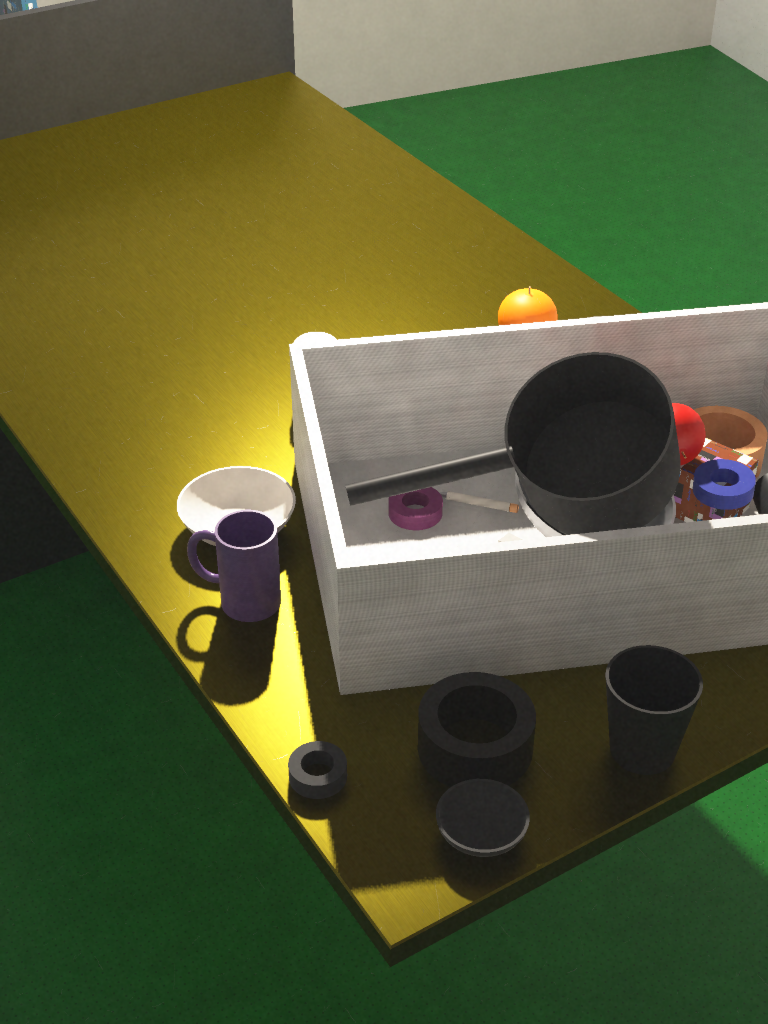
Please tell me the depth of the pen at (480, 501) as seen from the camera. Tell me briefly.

1.72 meters from the camera.

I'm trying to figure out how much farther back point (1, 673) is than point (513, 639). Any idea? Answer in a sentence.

Depth difference is 1.35 meters.

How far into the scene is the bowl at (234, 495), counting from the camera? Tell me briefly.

Maybe 1.73 meters.

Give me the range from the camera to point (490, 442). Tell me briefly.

Roughly 1.82 meters.

